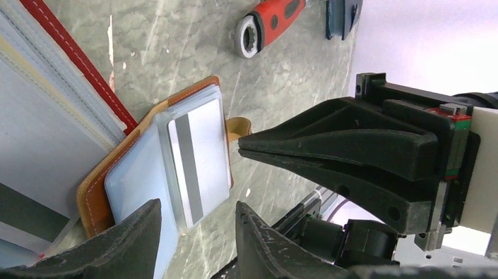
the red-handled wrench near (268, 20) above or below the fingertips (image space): Above.
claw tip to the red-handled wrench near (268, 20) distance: 194 mm.
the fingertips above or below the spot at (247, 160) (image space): Below.
